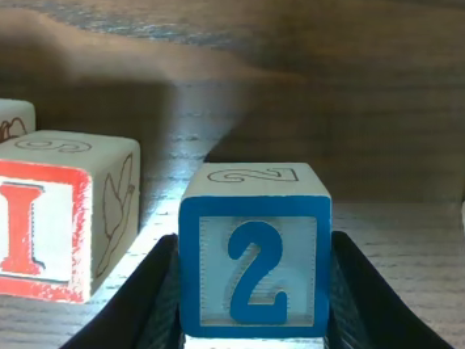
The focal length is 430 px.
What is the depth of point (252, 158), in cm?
11.2
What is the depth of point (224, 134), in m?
0.112
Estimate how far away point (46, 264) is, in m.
0.088
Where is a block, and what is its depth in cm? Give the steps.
Position in the image: (256, 205)
Edges: (180, 250), (329, 250)
Span in the image = 329 - 180 = 149 px
Physical span ≈ 2.8 cm
Distance from the camera = focal length × physical span / span in the image = 430 × 2.8 / 149 = 8.1 cm
